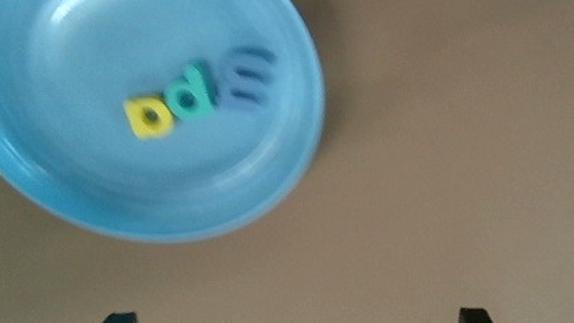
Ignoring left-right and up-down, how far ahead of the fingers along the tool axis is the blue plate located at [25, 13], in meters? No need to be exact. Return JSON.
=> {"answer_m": 0.13}
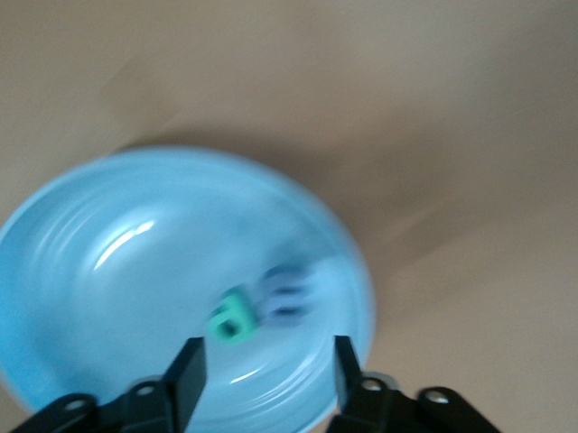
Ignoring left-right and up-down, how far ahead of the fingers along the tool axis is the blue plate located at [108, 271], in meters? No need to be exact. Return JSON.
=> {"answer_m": 0.03}
